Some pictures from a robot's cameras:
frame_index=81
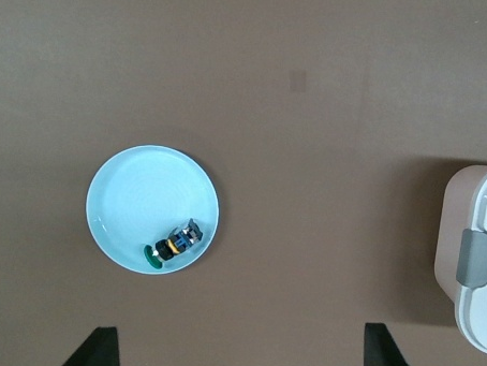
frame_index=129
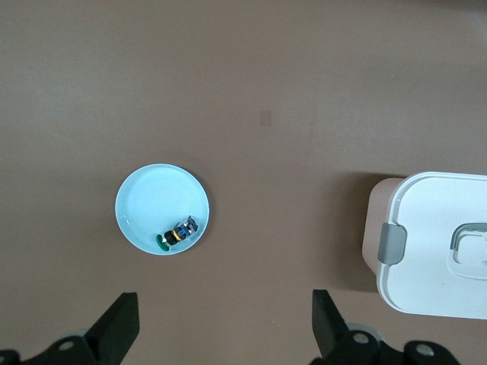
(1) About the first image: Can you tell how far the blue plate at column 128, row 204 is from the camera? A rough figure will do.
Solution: 59 centimetres
